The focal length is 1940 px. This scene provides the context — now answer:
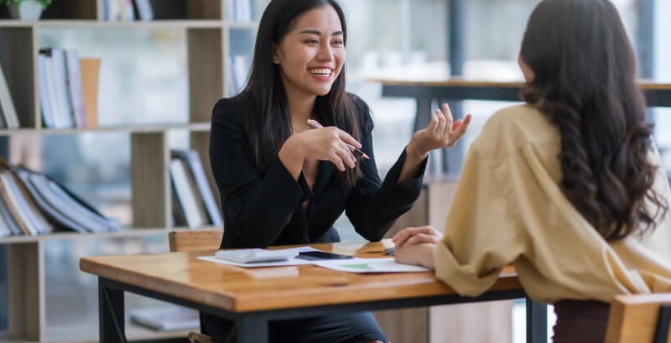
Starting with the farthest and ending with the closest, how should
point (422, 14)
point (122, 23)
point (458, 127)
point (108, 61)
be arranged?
point (422, 14), point (108, 61), point (122, 23), point (458, 127)

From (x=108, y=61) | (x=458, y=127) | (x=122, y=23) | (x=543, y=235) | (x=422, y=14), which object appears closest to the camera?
(x=543, y=235)

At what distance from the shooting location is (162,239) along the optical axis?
7959mm

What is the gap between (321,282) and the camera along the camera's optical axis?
352 centimetres

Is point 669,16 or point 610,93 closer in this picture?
point 610,93

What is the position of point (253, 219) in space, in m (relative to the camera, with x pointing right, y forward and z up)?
(-0.19, 4.44, -0.11)

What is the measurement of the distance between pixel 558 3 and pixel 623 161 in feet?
0.98

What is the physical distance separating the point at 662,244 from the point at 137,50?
15.8ft

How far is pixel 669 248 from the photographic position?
11.6ft

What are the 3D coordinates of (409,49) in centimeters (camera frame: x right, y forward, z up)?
(37, 971, 61)

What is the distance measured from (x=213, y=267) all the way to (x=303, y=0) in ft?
3.64

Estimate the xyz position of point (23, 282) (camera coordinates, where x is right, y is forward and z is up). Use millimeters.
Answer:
(-1065, 6628, -378)

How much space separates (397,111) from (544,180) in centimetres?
635

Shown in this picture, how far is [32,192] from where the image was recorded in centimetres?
645

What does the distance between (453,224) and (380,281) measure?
0.17m

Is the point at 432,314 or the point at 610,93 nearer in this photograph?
the point at 610,93

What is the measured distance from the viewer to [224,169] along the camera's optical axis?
463 centimetres

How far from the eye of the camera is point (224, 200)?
4678mm

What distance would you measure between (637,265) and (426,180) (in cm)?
412

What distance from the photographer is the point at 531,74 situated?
347cm

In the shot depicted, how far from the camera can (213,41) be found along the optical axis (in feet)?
22.6

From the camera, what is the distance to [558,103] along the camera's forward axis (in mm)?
3370
